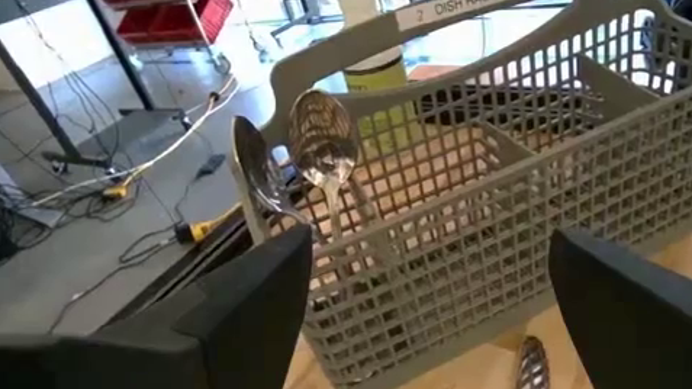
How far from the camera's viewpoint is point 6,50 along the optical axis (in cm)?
220.0

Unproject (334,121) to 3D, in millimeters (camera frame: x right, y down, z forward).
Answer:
(-6, -41, 261)

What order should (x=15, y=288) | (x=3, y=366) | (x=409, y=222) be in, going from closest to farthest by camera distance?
(x=3, y=366), (x=409, y=222), (x=15, y=288)

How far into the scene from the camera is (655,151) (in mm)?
271

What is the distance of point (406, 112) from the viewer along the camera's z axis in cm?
31.8

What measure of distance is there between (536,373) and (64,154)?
2.728m

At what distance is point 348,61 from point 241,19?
3735 mm

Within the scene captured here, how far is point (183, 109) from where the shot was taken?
284.1cm

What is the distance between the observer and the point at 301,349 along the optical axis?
349 millimetres

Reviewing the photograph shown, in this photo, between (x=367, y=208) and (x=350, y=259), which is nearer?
(x=350, y=259)

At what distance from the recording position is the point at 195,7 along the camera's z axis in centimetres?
330.0

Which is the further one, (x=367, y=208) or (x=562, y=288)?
(x=367, y=208)

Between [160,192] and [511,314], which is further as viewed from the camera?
[160,192]

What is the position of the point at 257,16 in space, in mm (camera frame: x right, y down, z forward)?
(-682, -1386, 3656)

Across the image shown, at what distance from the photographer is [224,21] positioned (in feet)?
11.315

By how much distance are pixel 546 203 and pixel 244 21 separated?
376.1cm

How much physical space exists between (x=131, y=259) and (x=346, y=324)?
1.773 metres

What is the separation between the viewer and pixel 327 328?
0.865 feet

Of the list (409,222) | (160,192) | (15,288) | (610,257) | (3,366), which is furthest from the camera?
(160,192)

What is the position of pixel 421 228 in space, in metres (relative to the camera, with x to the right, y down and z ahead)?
(0.039, 0.017, 0.240)

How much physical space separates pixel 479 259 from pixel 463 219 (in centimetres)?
3.1

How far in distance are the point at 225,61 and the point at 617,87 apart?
3435 mm

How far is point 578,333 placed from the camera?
3.46 inches
